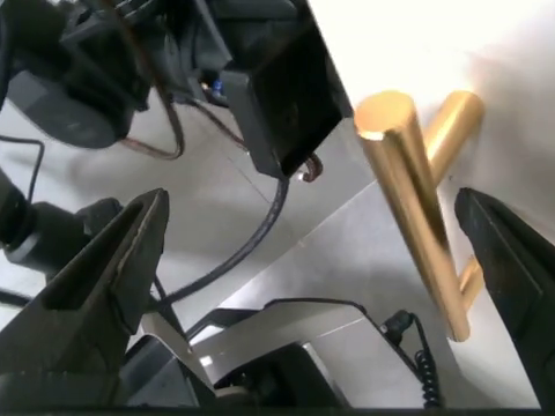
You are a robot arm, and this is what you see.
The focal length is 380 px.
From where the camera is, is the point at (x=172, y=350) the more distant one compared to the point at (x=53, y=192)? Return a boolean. False
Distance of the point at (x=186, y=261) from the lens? Somewhere near 85.8 centimetres.
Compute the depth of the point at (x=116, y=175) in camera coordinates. About 67.0 centimetres.
